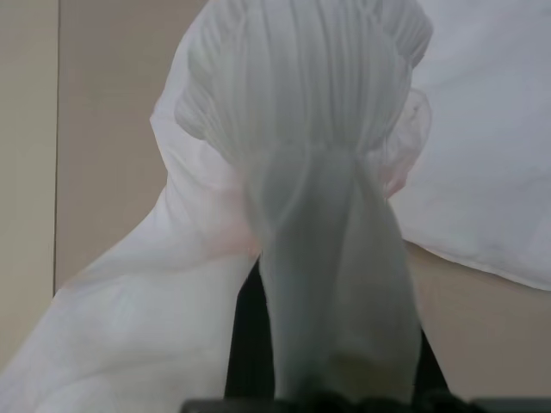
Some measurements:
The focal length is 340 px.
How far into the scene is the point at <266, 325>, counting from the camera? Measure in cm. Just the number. 7.0
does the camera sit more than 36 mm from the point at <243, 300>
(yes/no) yes
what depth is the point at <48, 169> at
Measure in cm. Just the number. 22.1
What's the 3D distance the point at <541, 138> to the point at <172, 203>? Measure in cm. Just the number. 18.7
